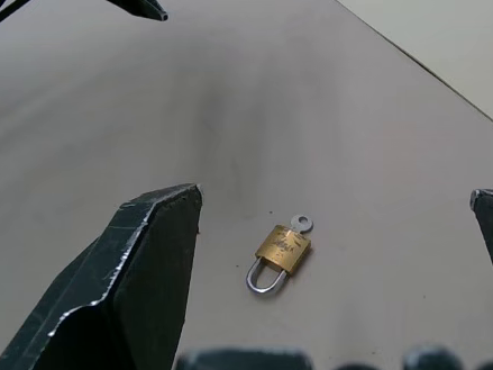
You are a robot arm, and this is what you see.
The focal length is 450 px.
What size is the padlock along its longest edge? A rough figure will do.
Taking its longest dimension, the padlock measures about 4 cm.
